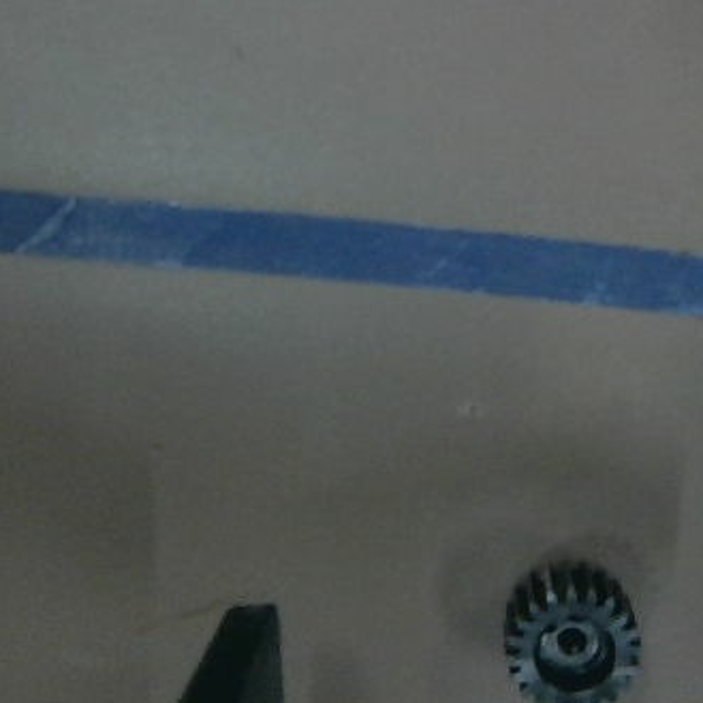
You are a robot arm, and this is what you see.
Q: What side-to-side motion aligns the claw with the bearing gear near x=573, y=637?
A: 0.3 centimetres to the right
